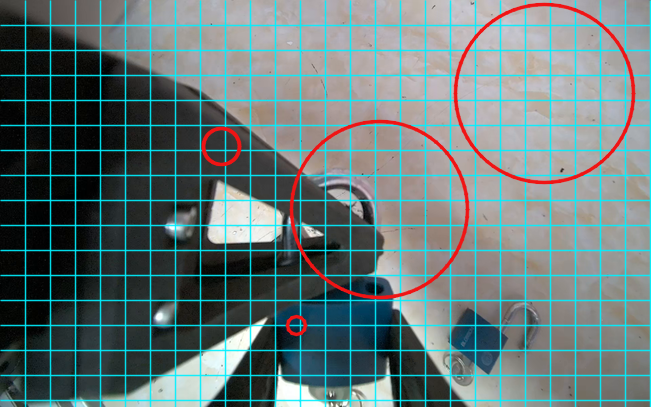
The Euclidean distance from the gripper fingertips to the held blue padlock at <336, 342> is 1.4cm.
